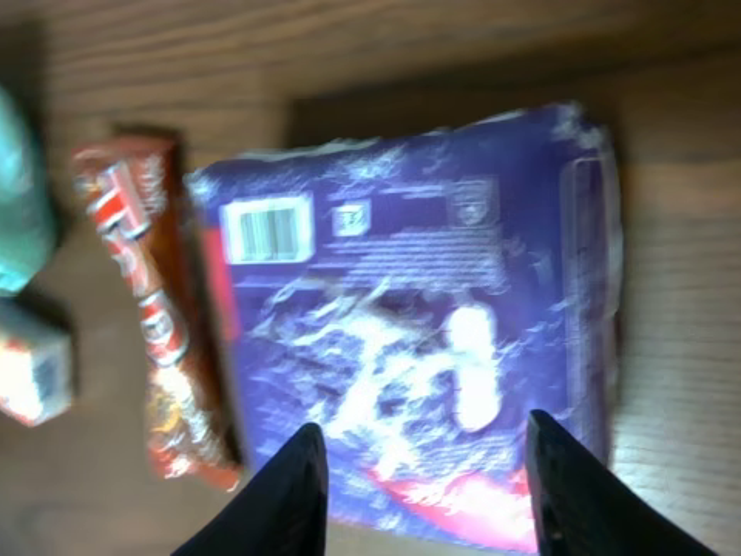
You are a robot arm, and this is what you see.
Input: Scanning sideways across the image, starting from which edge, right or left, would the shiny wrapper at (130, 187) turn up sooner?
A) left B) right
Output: A
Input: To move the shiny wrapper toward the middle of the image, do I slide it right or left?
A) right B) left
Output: A
